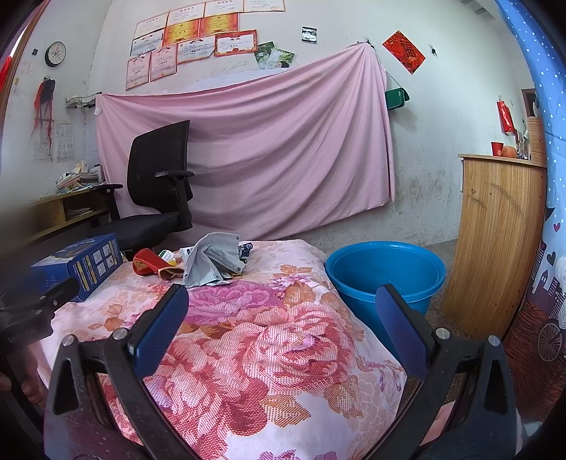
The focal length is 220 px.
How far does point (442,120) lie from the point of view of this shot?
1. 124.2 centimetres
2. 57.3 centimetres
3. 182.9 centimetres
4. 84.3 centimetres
1
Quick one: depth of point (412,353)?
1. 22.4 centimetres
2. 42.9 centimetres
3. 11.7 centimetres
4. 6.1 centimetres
4
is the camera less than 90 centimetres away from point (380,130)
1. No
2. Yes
1
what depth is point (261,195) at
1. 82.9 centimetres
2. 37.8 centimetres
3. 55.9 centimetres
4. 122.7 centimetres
4
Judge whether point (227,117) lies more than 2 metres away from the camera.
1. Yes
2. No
2
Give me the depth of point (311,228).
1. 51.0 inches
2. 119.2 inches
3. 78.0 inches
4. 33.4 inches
1
